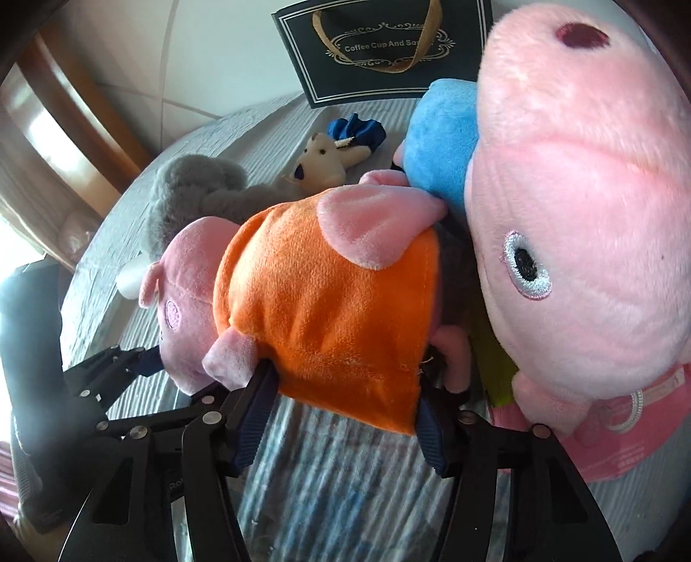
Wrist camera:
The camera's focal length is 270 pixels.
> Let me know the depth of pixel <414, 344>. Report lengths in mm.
Depth: 86 millimetres.
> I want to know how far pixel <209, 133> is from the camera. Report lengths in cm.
Its depth is about 42.9 centimetres.
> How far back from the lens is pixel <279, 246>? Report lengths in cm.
It's 9.9 centimetres away.
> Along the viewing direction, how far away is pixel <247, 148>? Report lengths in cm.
Its depth is about 32.3 centimetres.
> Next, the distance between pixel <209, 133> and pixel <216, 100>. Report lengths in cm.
That's roughly 10.2 centimetres.
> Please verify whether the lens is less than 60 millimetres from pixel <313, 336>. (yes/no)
no
